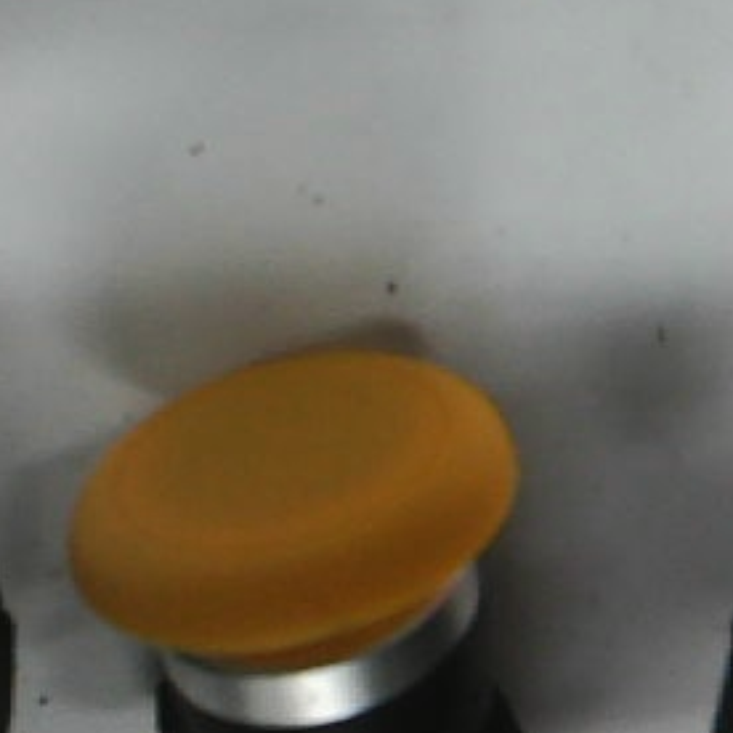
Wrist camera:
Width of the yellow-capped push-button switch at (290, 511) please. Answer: Roughly 3.8 centimeters.
